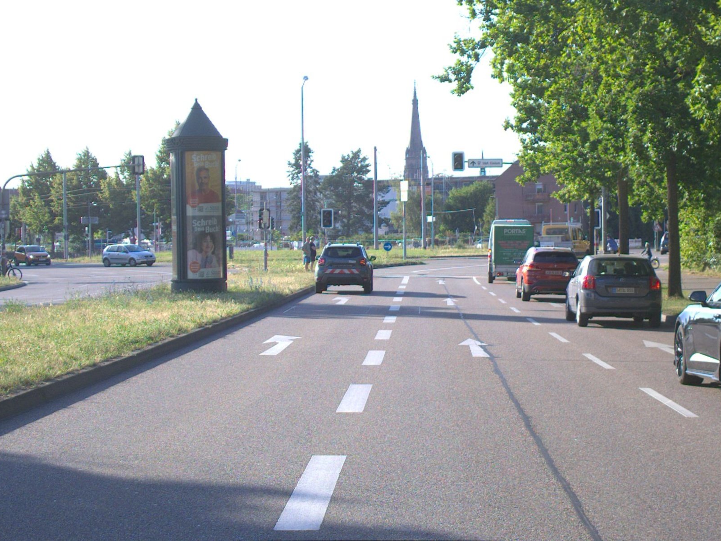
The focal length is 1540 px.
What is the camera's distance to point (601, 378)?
1843 centimetres

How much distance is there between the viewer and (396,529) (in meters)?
8.48

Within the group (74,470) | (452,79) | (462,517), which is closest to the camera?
(462,517)

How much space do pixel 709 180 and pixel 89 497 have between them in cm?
3711

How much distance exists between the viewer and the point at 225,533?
8.29 m

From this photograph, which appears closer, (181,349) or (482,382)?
(482,382)

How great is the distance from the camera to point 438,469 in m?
10.8

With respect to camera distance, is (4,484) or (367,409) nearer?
(4,484)

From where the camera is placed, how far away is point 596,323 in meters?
30.6

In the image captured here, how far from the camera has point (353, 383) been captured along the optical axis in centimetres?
1753

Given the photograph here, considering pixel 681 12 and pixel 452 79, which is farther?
pixel 452 79

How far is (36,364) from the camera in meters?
16.8

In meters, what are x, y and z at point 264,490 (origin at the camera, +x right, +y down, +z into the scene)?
(-0.60, 1.38, 9.74)

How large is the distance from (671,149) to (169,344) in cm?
2061

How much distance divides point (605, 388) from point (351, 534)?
9056mm

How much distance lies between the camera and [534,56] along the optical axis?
3122 centimetres

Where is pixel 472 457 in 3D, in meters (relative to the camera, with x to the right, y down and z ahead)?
(0.83, 1.37, 11.39)

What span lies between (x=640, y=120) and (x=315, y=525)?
34.0 meters

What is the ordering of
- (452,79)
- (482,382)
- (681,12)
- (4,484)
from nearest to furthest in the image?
(4,484) < (482,382) < (681,12) < (452,79)

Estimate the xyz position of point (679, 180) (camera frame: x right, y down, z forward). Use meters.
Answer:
(9.17, -2.58, 44.36)

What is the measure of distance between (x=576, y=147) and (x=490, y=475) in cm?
4375

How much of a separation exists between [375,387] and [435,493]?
285 inches

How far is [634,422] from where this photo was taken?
1374cm
